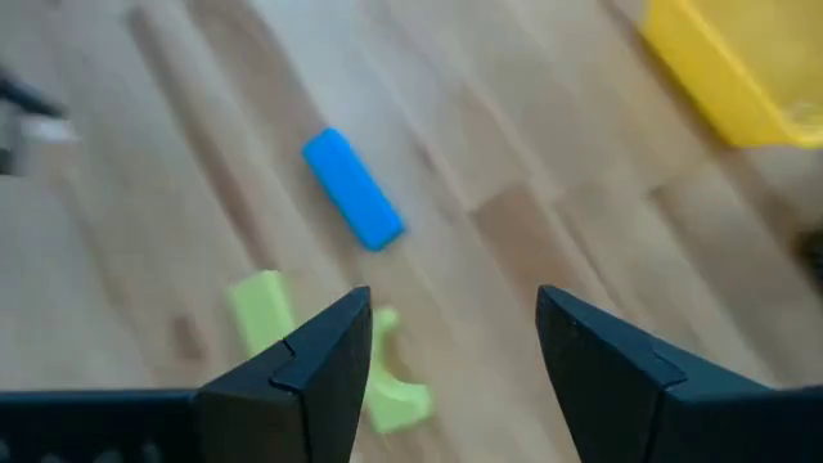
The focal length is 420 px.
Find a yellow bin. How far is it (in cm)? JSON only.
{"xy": [773, 46], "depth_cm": 23.4}
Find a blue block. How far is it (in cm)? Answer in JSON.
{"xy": [329, 156], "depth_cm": 24.6}
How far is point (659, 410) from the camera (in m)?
0.060
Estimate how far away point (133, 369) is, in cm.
27.2
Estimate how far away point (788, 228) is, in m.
0.232
